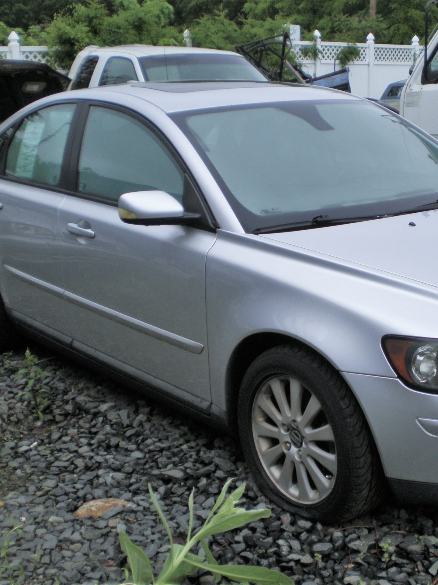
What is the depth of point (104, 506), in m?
3.072
